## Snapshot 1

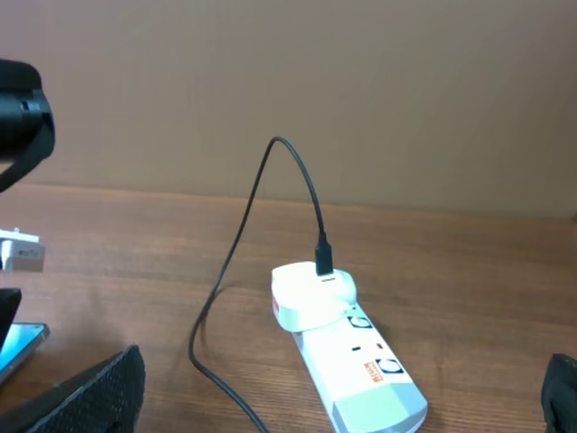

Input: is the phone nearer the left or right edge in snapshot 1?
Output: left
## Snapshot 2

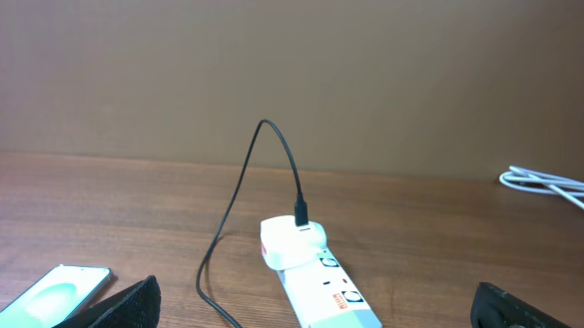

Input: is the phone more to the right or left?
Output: left
